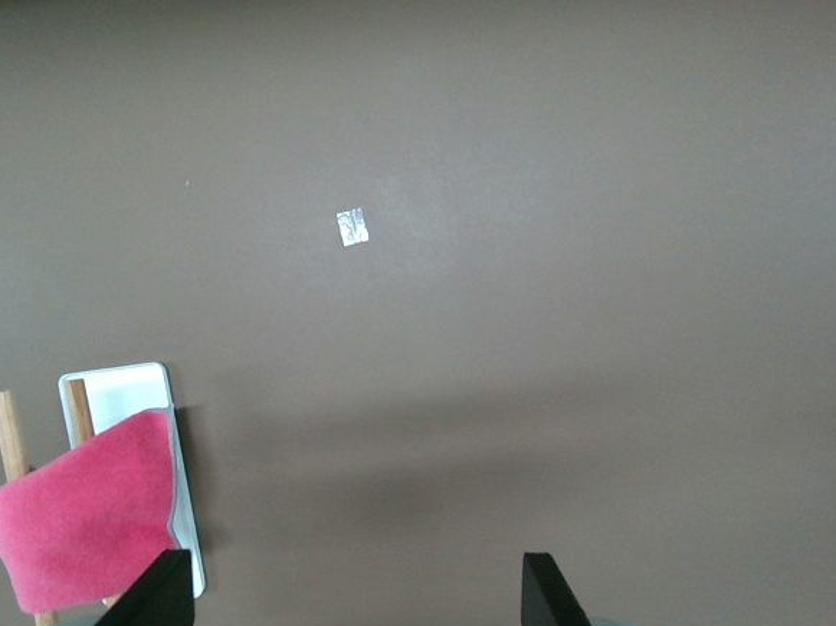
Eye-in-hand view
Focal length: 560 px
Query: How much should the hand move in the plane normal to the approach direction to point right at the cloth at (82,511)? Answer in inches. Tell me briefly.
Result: You'd move 9.4 inches left and 3.5 inches down.
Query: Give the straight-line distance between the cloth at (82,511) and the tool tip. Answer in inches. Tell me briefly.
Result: The fingertips are 14.5 inches from the cloth at (82,511).
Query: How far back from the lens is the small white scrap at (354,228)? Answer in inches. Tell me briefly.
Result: 20.7 inches or so.
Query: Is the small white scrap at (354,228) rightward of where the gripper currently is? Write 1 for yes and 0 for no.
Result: 0
